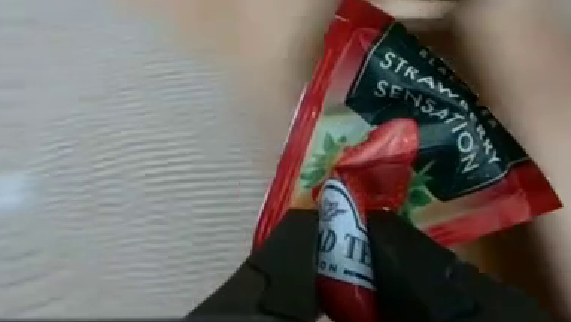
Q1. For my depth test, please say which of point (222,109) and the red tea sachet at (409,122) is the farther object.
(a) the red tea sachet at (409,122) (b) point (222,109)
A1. (b)

